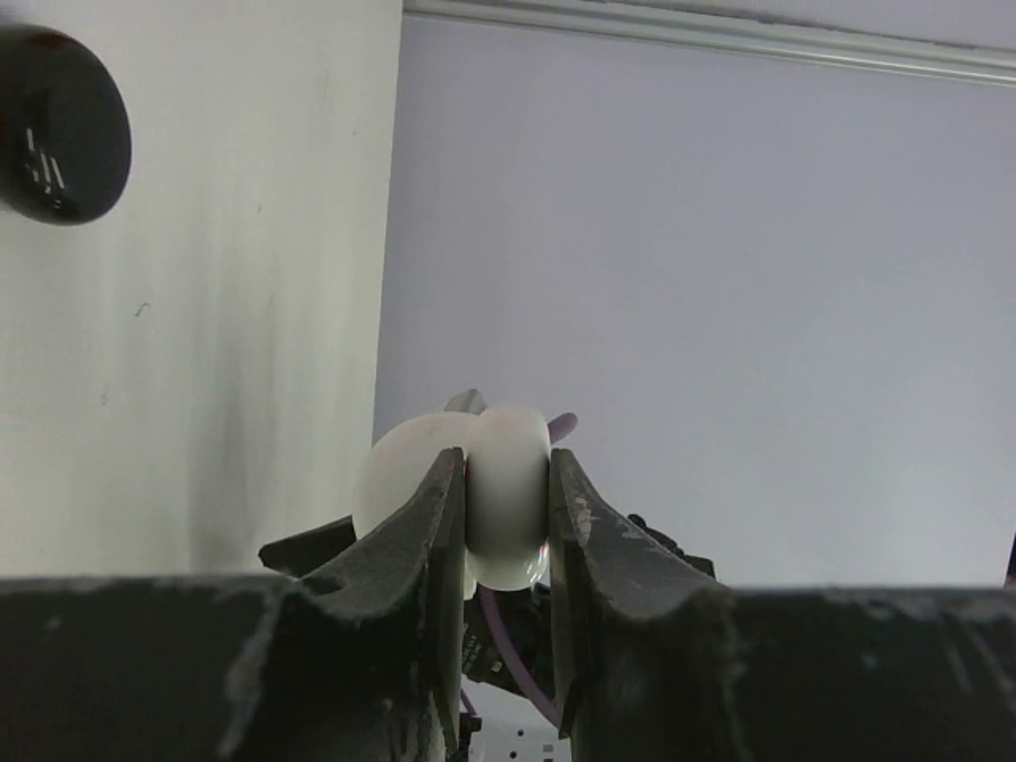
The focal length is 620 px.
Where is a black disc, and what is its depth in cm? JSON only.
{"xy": [56, 127], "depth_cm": 15.1}
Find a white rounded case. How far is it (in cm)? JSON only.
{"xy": [405, 477], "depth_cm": 15.6}
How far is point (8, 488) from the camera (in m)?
0.172
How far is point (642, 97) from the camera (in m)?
0.768
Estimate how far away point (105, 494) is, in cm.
21.8
